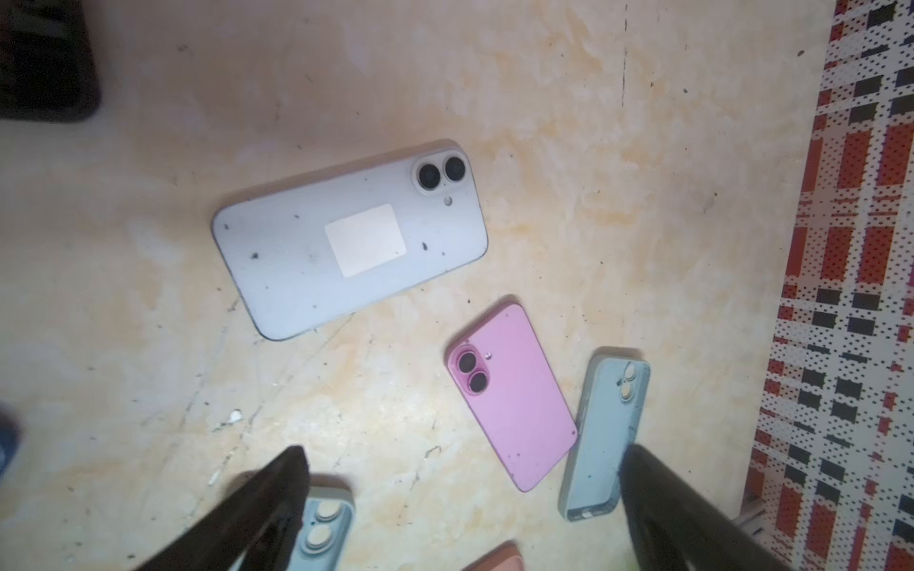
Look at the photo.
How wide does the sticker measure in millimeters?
40
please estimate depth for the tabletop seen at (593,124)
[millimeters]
257
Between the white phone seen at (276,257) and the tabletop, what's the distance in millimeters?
244
